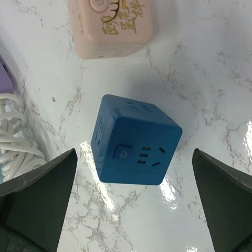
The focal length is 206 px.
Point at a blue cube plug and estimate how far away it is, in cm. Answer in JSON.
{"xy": [135, 138], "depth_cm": 15.6}
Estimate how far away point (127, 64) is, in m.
0.22
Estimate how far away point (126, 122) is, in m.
0.15
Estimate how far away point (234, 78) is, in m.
0.18
